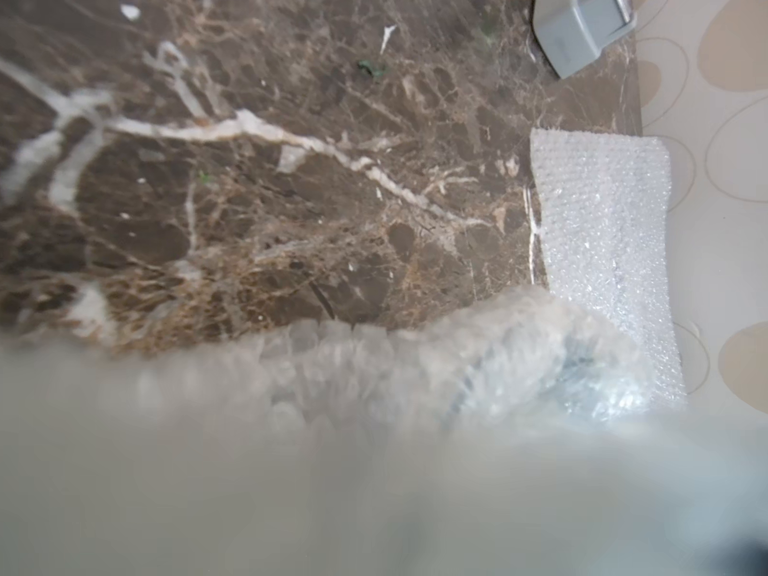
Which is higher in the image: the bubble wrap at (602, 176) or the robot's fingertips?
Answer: The bubble wrap at (602, 176).
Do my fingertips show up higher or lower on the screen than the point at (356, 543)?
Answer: Higher.
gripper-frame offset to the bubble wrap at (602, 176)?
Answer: 223 mm right; 44 mm up; 218 mm forward.
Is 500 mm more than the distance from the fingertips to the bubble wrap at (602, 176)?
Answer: Yes.
